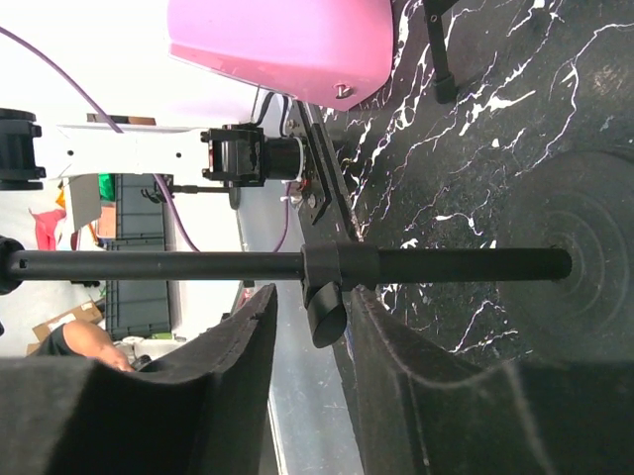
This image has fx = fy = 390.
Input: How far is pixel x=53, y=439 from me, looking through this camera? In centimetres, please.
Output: It's about 3.1cm away.
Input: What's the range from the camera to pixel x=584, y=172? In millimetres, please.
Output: I'd say 203mm.
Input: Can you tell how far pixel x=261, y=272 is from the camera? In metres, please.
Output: About 0.180m from the camera.
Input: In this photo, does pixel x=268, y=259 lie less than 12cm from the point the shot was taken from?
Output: no
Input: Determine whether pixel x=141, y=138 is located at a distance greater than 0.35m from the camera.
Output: yes
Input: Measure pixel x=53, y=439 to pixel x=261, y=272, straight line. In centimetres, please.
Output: Approximately 15.0cm.
